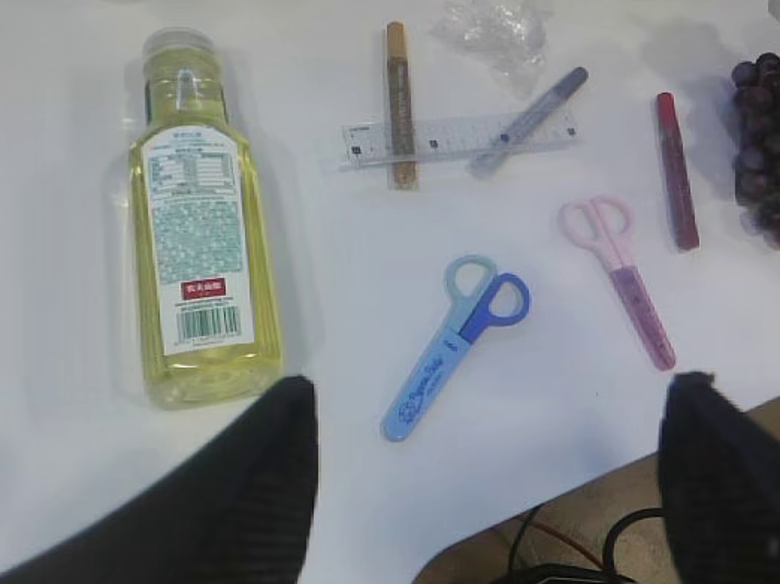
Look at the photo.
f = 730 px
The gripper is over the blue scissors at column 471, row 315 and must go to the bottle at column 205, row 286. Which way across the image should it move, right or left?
left

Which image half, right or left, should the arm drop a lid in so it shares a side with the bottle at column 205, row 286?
left

